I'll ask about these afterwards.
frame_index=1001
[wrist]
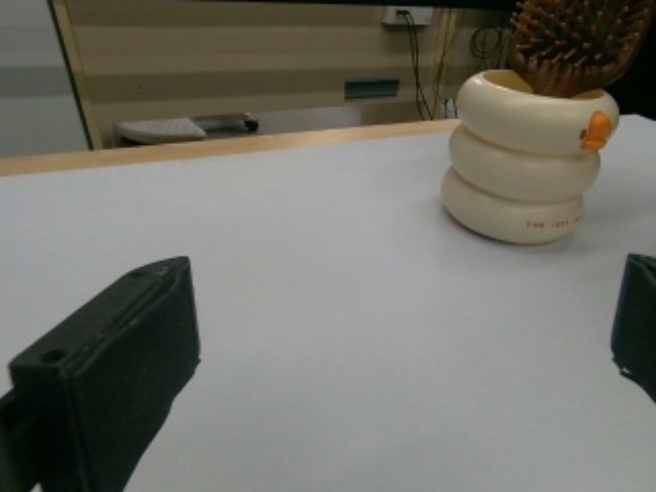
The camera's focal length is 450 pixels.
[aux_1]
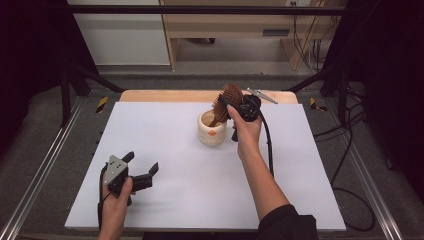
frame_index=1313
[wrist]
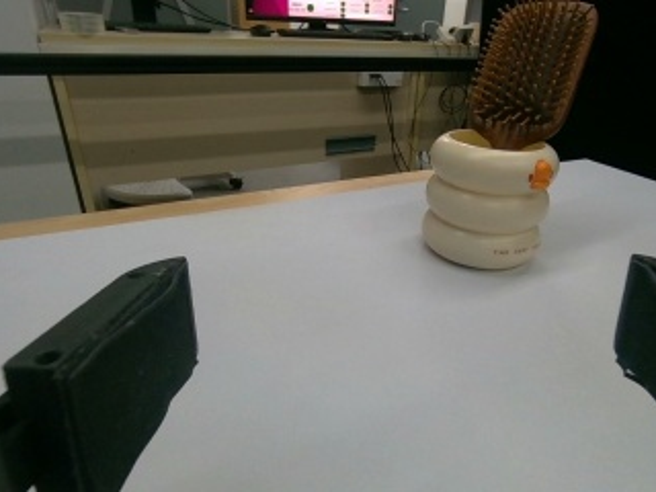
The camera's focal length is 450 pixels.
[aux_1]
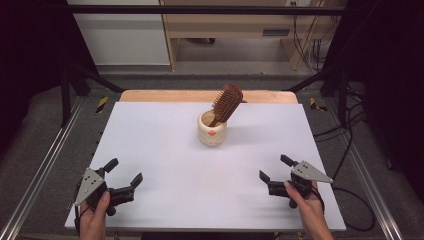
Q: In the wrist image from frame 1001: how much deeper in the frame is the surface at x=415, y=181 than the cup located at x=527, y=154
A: 11.6 centimeters
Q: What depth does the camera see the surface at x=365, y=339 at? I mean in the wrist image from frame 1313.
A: 28.3 centimeters
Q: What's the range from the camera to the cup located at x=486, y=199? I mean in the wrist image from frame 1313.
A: 33.5 centimeters
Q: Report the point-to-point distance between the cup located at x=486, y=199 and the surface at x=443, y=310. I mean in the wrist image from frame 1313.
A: 9.4 centimeters
